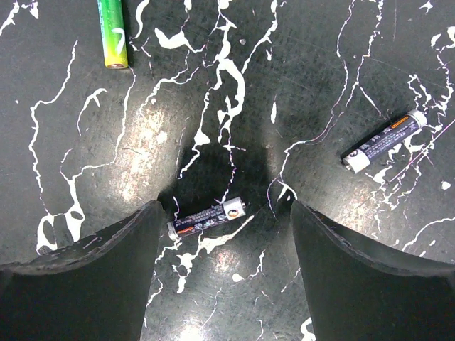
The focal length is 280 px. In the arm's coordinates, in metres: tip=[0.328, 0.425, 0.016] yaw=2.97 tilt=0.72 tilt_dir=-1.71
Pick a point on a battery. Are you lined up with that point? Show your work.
Battery: at (413, 121)
Where the gripper would land if it went straight down: (226, 209)
Offset right in the picture ~ 0.092 m
Offset up in the picture ~ 0.045 m
Picture right, in the arm's axes = (cos(yaw), sin(yaw)) = (cos(2.97), sin(2.97)) = (-0.985, 0.171)
Picture up, in the arm's axes = (-sin(yaw), cos(yaw)) = (-0.171, -0.985)
Move = offset right * picture right + offset up * picture up = 0.092 * (-0.985, 0.171) + 0.045 * (-0.171, -0.985) = (-0.098, -0.029) m
New position = tip + move = (0.328, 0.425) + (-0.098, -0.029) = (0.230, 0.396) m
Length of the move = sqrt((-0.098)**2 + (-0.029)**2) = 0.102 m
Lined up (within 0.02 m)? 0.102 >= 0.02, so no
